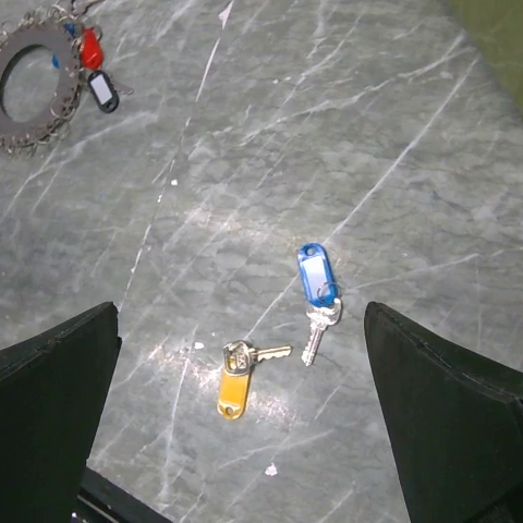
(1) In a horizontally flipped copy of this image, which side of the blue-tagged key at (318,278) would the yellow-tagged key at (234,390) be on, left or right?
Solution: right
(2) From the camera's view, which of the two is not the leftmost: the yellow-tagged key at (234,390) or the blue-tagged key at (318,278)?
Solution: the blue-tagged key
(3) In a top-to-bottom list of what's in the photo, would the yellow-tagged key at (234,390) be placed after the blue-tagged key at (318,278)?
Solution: yes
